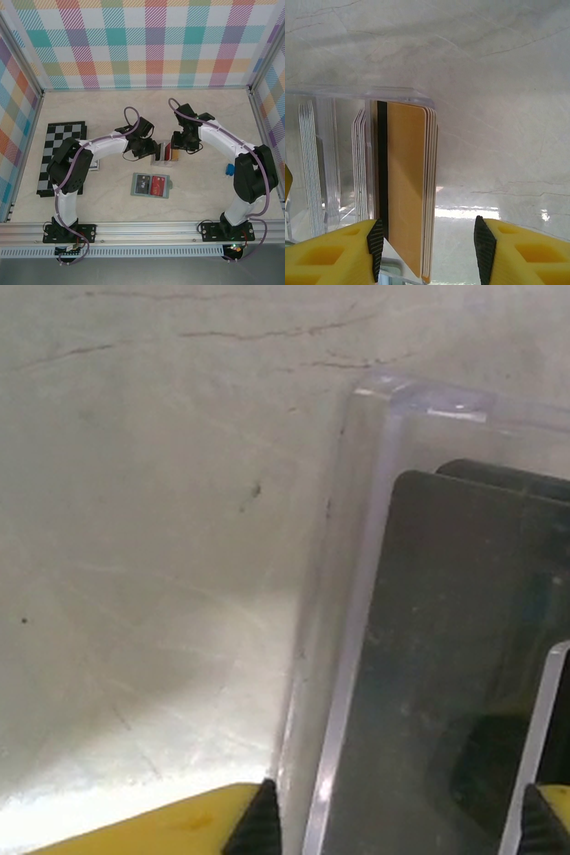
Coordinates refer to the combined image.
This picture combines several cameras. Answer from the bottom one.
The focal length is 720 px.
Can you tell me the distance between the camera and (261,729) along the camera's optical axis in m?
0.119

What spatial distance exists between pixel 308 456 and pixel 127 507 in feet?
0.089

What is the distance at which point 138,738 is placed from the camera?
11.3 centimetres

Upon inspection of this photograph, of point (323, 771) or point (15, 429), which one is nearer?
point (15, 429)

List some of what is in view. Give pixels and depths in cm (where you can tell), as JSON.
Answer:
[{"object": "tray", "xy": [371, 474], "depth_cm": 11.3}, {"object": "dark grey card", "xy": [460, 714]}]

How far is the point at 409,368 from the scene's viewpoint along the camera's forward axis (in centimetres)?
11.1

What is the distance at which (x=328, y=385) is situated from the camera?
0.107 m

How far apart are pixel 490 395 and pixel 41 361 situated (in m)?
0.068

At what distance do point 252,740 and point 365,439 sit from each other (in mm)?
52

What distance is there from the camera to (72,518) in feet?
0.332

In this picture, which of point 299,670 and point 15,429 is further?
point 299,670

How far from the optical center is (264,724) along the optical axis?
0.119 metres

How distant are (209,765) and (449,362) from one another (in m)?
0.075

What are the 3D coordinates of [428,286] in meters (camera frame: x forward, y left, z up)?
(0.108, -0.022, 0.044)

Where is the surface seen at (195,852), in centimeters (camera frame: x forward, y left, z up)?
(7.3, 0.9, -2.7)

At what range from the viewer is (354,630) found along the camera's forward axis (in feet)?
0.380

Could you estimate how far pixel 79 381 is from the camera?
97mm
